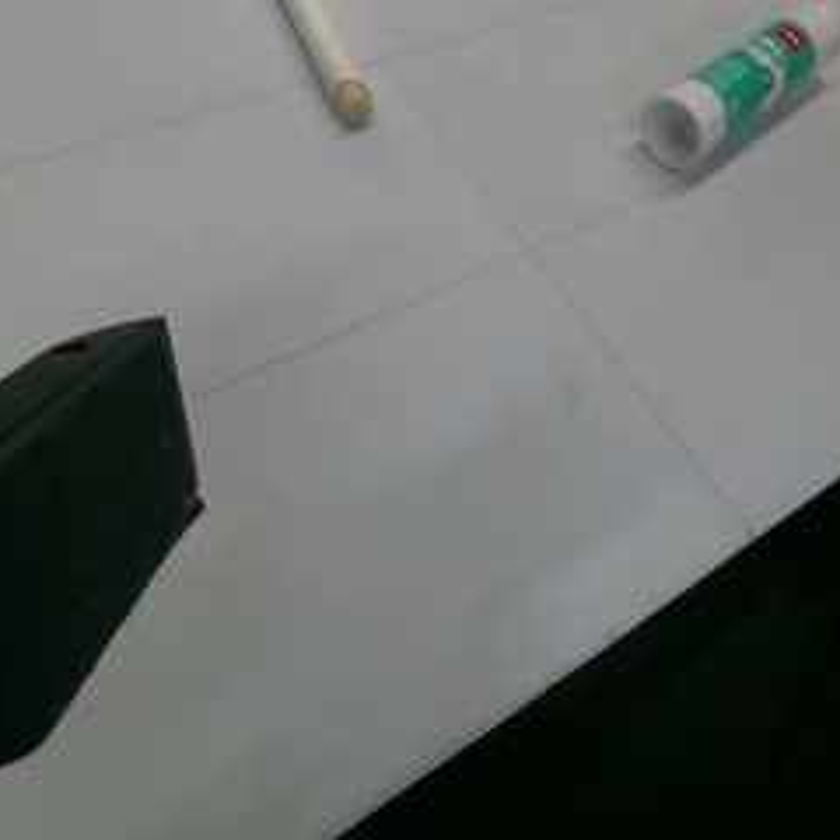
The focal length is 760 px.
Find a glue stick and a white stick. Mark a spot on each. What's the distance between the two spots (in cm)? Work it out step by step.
Glue stick: at (736, 85), depth ≈ 25.1 cm
White stick: at (348, 92), depth ≈ 23.8 cm
Gap in the image plane ≈ 12.6 cm
Depth gap = 25.1 - 23.8 = 1.3 cm
Total distance = √(gap in the image plane² + depth gap²) = √(12.6² + 1.3²) = 12.7 cm
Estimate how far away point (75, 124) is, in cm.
22.6
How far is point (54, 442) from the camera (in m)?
0.07
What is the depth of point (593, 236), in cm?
24.3
